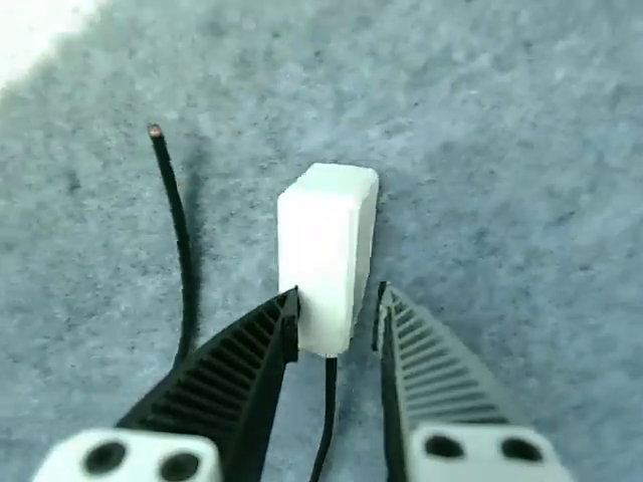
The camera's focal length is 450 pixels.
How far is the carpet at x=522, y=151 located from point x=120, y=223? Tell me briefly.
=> From the carpet at x=522, y=151 to point x=120, y=223 it is 115 mm.
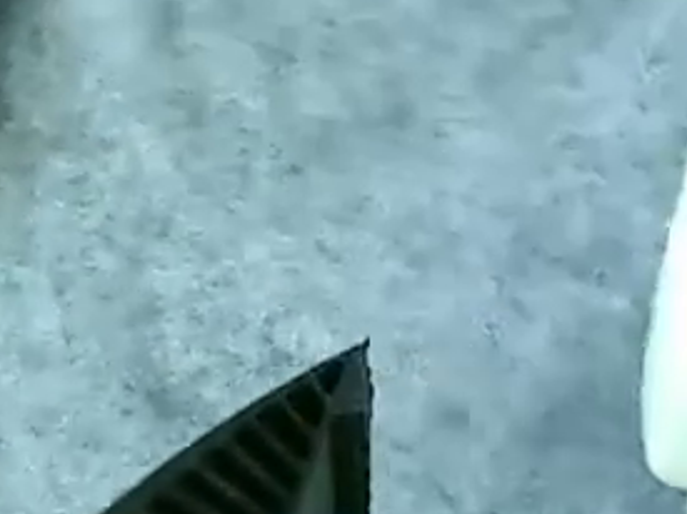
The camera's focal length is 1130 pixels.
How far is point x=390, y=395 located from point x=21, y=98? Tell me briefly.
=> From point x=390, y=395 to point x=21, y=98 it is 62 mm.
